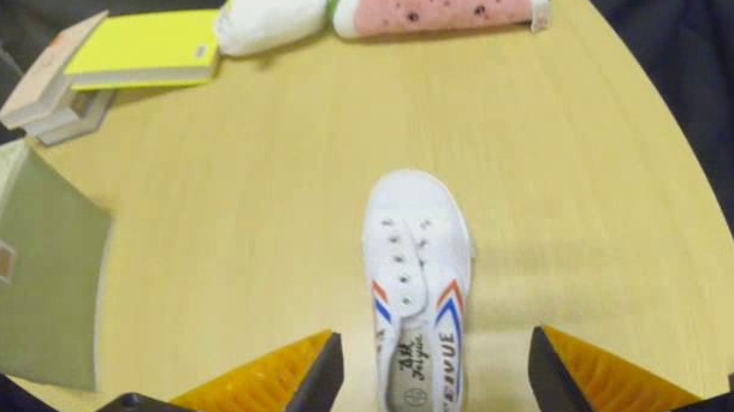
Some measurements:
**Question:** What's the distance from my viewpoint to the spot at pixel (730, 298) (centimeters)? A rough figure will do.
**Answer:** About 20 cm.

**Question:** The wooden table near (598, 218) is how far from the camera (centimeters)? A rough figure will do.
**Answer:** About 28 cm.

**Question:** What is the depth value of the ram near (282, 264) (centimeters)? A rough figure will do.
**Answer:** No ram in view, so I can't say.

